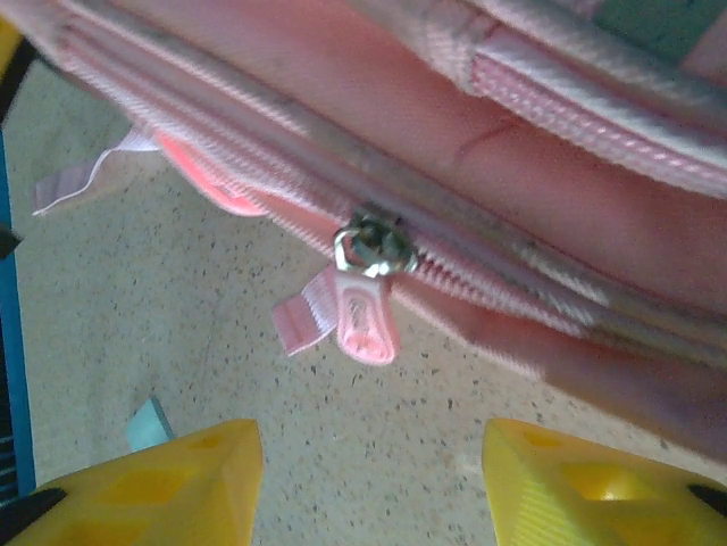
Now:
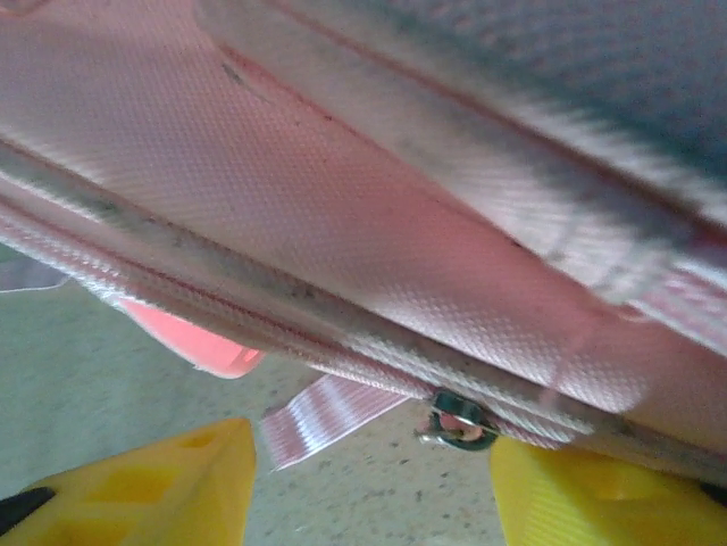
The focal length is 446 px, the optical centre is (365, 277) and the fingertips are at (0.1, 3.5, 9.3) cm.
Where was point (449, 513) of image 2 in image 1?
[480, 419]
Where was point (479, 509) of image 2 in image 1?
[510, 412]
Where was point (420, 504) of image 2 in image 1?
[452, 411]
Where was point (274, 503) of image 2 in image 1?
[310, 415]
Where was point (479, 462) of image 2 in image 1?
[510, 367]
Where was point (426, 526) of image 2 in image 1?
[458, 431]
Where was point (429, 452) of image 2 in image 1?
[460, 360]
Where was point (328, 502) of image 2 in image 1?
[362, 412]
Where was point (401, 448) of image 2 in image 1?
[432, 358]
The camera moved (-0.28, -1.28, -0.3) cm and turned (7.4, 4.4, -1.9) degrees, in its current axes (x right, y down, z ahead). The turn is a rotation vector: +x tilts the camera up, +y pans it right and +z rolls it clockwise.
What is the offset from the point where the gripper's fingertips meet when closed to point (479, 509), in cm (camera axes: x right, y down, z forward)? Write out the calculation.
Same point in image 1: (510, 412)
Lens distortion: small
Without the rotation = (510, 412) rotated by (-7.4, -4.4, 1.9) degrees = (474, 478)
Parallax in y = 478 - 509 = -31 px
Pixels from centre = 478 - 277 = 201 px
Depth = (focal length × move down - pixels from centre × move ahead) / parallax = (446 × (-1.28) - 201 × (-0.3)) / (-31) = (-570.88 - (-60.3)) / (-31) = -510.58 / (-31) = 16.5 cm
Right of the camera = (x - centre x) × depth / focal length = (479 - 365) × 16.5 / 446 = 4.2 cm
Down from the camera = (y - centre y) × depth / focal length = (509 - 277) × 16.5 / 446 = 8.6 cm
Offset = (right, down, depth) - fingertips = (4.2, 8.6, 16.5) - (0.1, 3.5, 9.3) = (4.1, 5.1, 7.2) cm
Is that point where the fingertips would close? no
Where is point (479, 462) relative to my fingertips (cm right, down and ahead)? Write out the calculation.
Same point in image 1: (510, 367)
Lens distortion: small
Without the rotation = (510, 367) rotated by (-7.4, -4.4, 1.9) degrees = (473, 431)
Parallax in y = 431 - 462 = -31 px
Pixels from centre = 431 - 277 = 154 px
Depth = (focal length × move down - pixels from centre × move ahead) / parallax = (446 × (-1.28) - 154 × (-0.3)) / (-31) = (-570.88 - (-46.2)) / (-31) = -524.68 / (-31) = 16.9 cm
Right of the camera = (x - centre x) × depth / focal length = (479 - 365) × 16.9 / 446 = 4.3 cm
Down from the camera = (y - centre y) × depth / focal length = (462 - 277) × 16.9 / 446 = 7.0 cm
Offset = (right, down, depth) - fingertips = (4.3, 7.0, 16.9) - (0.1, 3.5, 9.3) = (4.2, 3.5, 7.6) cm
Is that point where the fingertips would close? no
